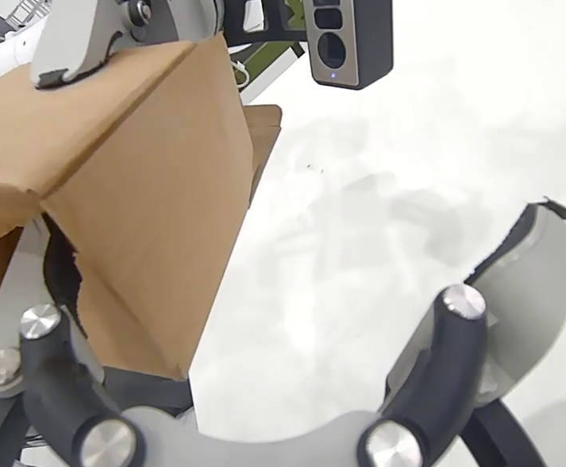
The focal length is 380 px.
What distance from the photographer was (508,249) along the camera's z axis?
3.26 inches

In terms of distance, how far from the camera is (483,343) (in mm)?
77

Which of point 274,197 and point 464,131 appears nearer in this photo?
point 464,131

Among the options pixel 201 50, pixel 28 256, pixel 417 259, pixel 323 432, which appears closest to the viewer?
pixel 323 432

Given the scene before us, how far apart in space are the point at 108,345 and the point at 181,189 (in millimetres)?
56

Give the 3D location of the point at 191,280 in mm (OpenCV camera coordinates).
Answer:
(-31, 15, 126)

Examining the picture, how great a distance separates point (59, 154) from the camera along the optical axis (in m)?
0.078

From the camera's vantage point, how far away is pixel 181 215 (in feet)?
0.385

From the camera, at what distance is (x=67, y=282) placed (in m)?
0.097

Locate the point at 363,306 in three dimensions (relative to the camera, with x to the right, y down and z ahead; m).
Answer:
(0.069, 0.065, 0.354)

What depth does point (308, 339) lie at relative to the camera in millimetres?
374

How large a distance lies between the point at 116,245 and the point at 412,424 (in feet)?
0.242

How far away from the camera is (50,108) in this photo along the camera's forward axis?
9.7 cm

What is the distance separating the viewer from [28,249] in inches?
3.78

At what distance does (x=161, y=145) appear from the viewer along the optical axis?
0.105 m

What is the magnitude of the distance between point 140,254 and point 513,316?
0.291ft

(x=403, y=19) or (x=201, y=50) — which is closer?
(x=201, y=50)

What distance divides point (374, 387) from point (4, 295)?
0.293 metres

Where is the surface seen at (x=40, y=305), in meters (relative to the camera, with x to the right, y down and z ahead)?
(-0.054, 0.016, 0.081)

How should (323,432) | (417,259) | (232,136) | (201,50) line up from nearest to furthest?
(323,432) < (201,50) < (232,136) < (417,259)

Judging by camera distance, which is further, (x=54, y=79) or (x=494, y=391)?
(x=54, y=79)

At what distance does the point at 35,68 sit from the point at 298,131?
41.1 cm

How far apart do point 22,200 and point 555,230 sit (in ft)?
0.375
